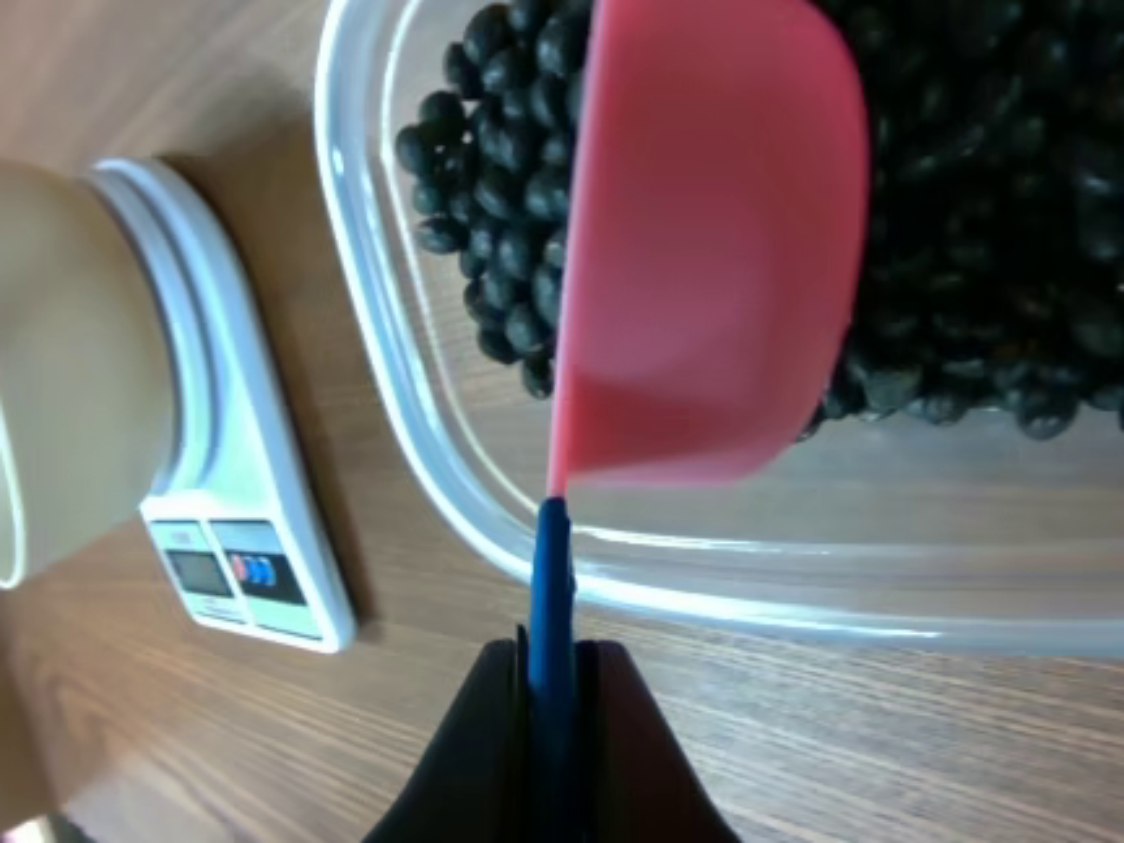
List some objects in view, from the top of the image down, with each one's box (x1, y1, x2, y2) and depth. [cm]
black bean: [463, 3, 513, 68]; 14.3 cm
black bean: [536, 13, 588, 78]; 13.1 cm
white kitchen scale: [88, 159, 354, 653]; 35.7 cm

